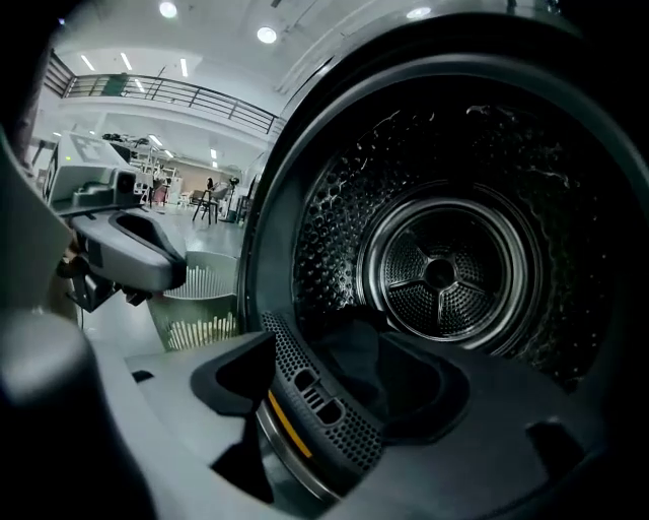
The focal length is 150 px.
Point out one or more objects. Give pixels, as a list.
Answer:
- dark garment [354, 341]
- perforated grille [315, 406]

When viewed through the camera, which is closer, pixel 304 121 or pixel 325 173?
pixel 304 121

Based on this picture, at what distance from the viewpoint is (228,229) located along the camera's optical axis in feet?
8.825

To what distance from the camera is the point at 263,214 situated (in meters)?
0.225

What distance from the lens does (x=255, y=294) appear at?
0.244 m

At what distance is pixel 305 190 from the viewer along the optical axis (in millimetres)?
250

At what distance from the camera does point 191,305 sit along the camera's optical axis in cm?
26.1

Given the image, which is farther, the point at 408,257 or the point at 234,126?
the point at 234,126

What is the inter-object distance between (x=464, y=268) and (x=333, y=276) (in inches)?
15.77

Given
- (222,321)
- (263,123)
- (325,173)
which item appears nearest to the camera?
(325,173)

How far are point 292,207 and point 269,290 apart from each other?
152mm

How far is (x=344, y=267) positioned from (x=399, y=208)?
0.283 metres

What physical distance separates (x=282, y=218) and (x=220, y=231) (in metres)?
2.775

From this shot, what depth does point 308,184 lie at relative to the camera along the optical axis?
244 millimetres

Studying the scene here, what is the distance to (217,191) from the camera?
2526 mm

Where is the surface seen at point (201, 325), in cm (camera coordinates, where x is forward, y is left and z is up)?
(29.1, 29.6, -16.7)

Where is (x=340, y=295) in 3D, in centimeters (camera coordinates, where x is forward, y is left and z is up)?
(49.5, -5.3, -12.8)

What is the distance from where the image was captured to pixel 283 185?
20.9 cm
